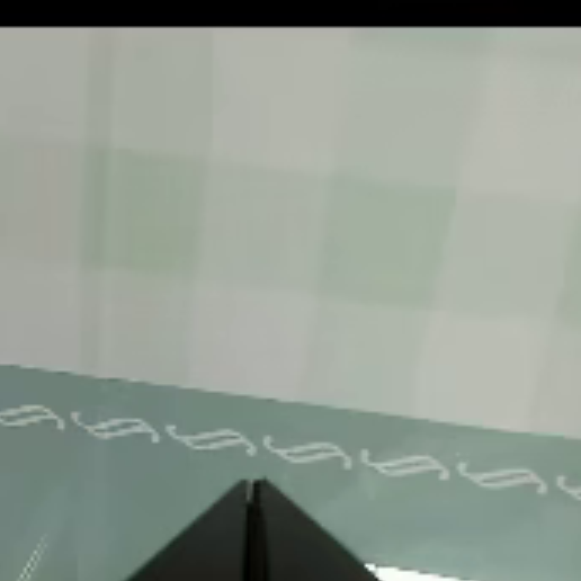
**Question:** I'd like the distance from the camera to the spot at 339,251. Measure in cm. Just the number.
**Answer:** 27.4

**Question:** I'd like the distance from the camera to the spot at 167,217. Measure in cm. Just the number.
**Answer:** 27.0

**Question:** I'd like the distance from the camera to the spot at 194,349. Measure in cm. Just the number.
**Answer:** 28.6

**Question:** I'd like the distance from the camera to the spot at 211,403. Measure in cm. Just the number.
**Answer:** 29.3

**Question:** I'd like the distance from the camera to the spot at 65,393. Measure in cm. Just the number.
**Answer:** 29.2

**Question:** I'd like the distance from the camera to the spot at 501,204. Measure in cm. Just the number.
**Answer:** 26.9

